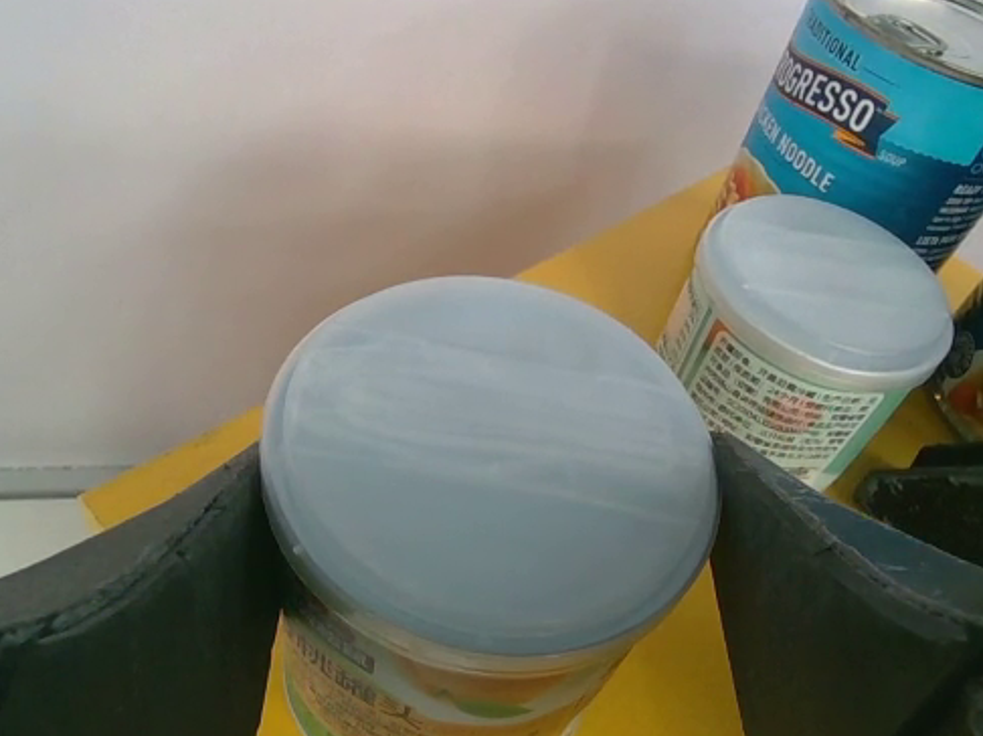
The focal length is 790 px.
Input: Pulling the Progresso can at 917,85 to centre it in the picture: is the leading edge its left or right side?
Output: Left
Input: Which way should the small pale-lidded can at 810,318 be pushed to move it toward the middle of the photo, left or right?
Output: Left
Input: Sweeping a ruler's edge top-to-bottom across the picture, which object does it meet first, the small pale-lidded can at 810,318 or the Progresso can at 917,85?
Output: The Progresso can
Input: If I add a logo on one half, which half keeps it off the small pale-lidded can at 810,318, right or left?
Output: Left
